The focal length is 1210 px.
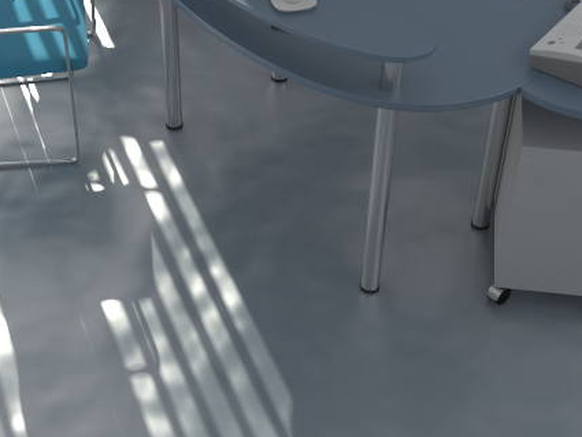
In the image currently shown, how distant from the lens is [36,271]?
3801mm

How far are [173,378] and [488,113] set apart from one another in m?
1.69

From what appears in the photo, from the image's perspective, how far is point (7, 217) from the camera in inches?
157

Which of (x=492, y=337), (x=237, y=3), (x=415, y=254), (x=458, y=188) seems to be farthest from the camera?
(x=458, y=188)

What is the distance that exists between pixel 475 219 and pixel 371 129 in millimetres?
610

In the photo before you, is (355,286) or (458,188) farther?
(458,188)

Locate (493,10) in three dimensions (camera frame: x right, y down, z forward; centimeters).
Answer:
(59, -60, 359)

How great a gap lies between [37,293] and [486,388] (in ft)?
4.56

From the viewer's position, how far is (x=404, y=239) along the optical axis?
397cm

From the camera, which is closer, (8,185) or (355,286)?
(355,286)

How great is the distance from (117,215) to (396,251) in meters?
0.93

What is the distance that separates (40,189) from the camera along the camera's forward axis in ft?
13.5

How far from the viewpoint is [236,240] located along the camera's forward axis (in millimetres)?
3938

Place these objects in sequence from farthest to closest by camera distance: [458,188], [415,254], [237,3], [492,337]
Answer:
1. [458,188]
2. [415,254]
3. [492,337]
4. [237,3]

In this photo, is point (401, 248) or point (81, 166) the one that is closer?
point (401, 248)

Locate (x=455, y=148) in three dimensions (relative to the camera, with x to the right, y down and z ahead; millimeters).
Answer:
(578, -244, 4334)

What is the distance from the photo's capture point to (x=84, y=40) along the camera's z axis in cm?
410

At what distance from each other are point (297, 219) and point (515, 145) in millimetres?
815

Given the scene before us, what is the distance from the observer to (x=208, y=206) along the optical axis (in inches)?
160

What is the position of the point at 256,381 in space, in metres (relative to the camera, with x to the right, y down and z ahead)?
(-0.10, 0.47, 3.48)

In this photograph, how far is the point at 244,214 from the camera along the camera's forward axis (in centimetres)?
404

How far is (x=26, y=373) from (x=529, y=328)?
4.93ft

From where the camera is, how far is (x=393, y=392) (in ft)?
11.4
